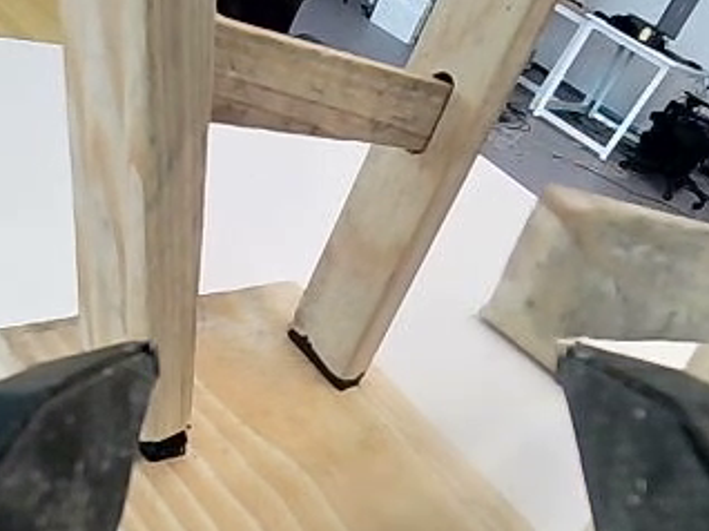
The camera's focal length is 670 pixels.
I'd like the distance from the camera to point (500, 373). (in mm)

Depth: 392 millimetres.

please estimate depth for point (197, 523)
(in mm)

Roughly 192 millimetres from the viewpoint.

Based on this photo, what's the distance between point (168, 36) and point (500, 373)? (in mm)

Estimated: 306 millimetres.

For this image, determine the depth of point (333, 529). (in mm)

Close to 211 millimetres.

which is deeper point (221, 79) or point (487, 110)

Point (487, 110), I'd say.

Looking at this photo, what's the depth of point (168, 36)? (in mm)

Around 134 millimetres.

